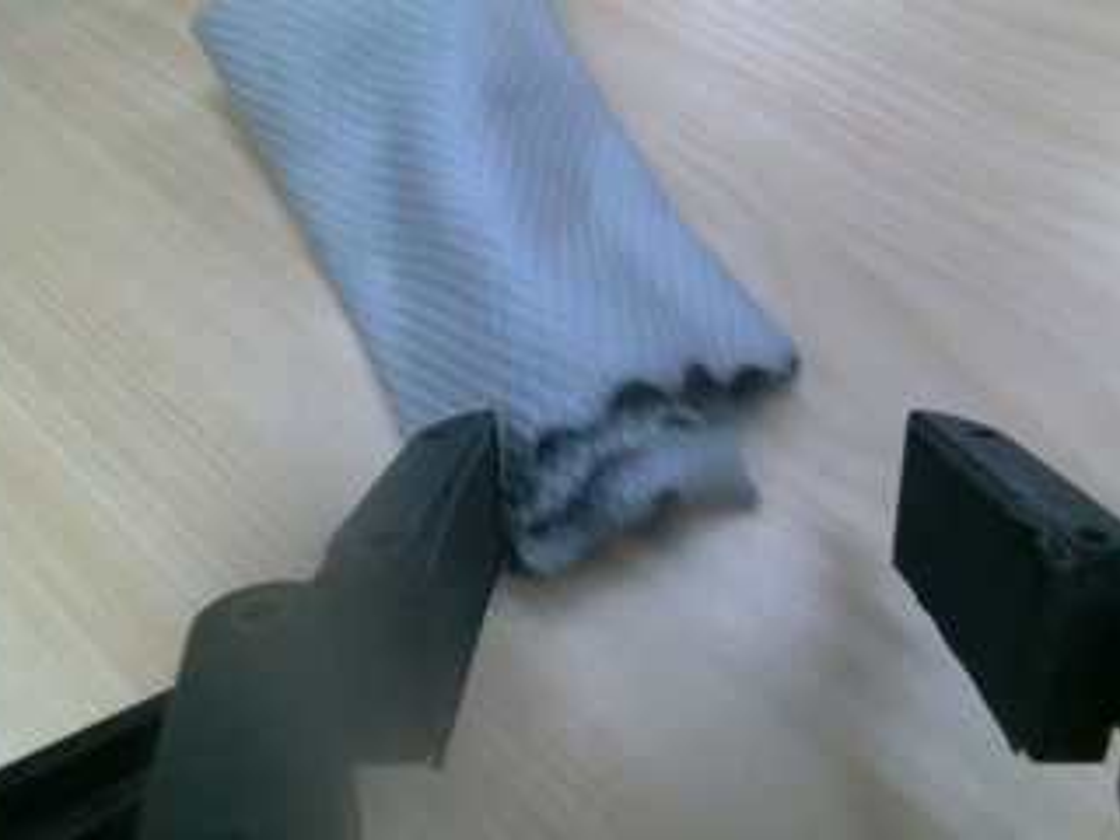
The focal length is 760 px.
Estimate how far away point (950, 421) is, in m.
0.09
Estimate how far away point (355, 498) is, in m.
0.12
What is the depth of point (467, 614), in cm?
8.1
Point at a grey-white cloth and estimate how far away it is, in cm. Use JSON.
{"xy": [547, 306], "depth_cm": 11.2}
